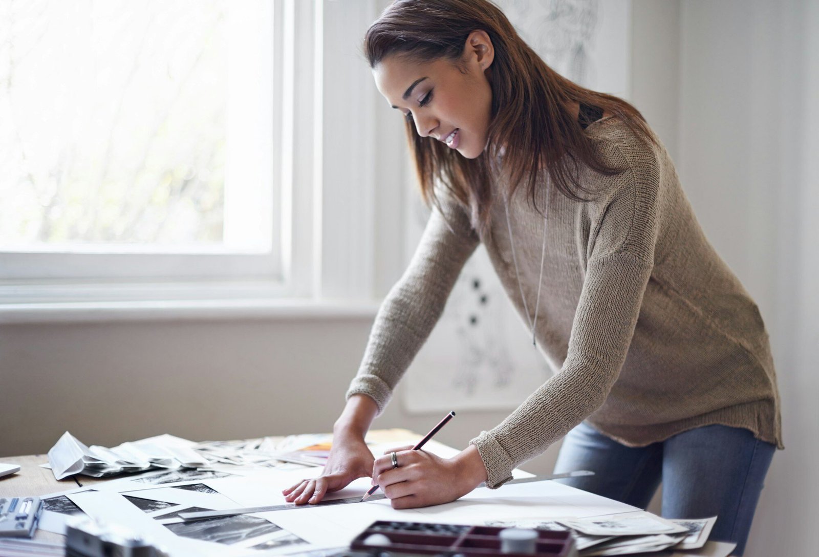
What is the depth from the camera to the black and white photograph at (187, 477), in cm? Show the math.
Opposite edges: (133, 481), (225, 472)
Real size across the view ≈ 13.4 cm
Size in the image = √((225 - 133)² + (481 - 472)²) = 92 px
Focal length ≈ 740 px
Depth = focal length · real size / size in the image = 740 · 13.4 / 92 = 107.8 cm
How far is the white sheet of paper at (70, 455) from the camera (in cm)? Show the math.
Opposite edges: (84, 444), (55, 478)
Real size across the view ≈ 7.0 cm
Size in the image = √((84 - 55)² + (478 - 444)²) = 45 px
Depth = focal length · real size / size in the image = 740 · 7.0 / 45 = 115.1 cm
